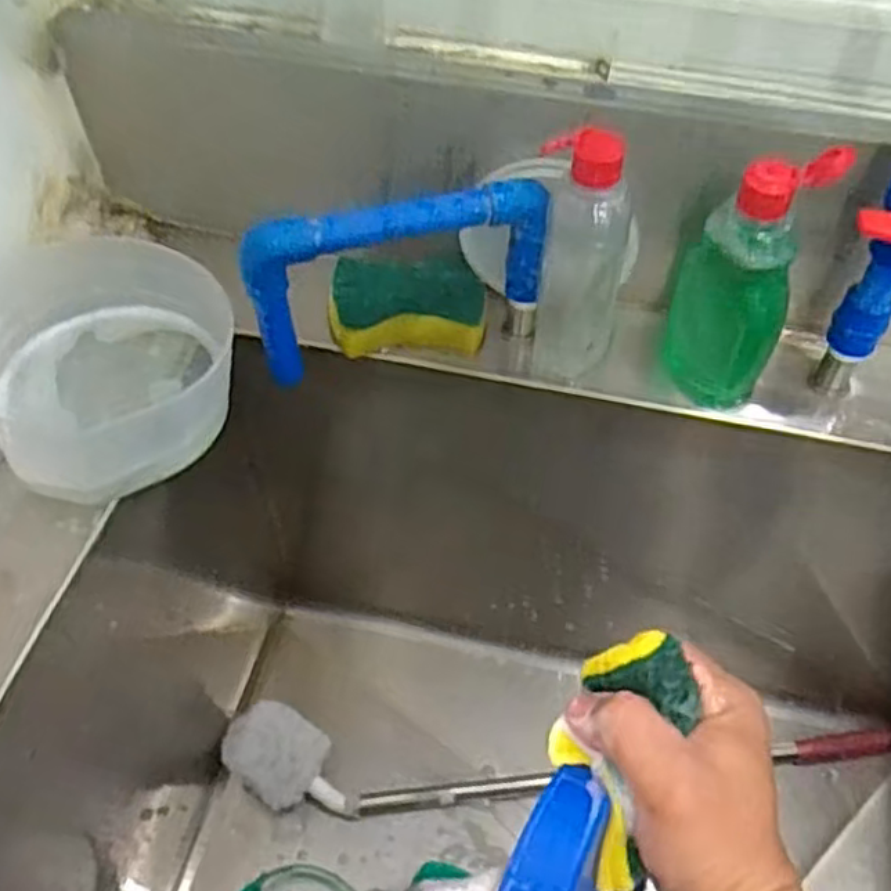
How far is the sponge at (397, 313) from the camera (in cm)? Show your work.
Opposite edges: (328, 304), (486, 304)
True span ≈ 10.4 cm
Span in the image = 486 − 328 = 158 px
Focal length ≈ 870 px
Depth = focal length × true span ÷ span in the image = 870 × 10.4 ÷ 158 = 57.3 cm
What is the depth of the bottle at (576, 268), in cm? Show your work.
Opposite edges: (594, 125), (573, 380)
True span ≈ 15.3 cm
Span in the image = √((594 − 573)² + (380 − 125)²) = 256 px
Depth = focal length × true span ÷ span in the image = 870 × 15.3 ÷ 256 = 52.0 cm
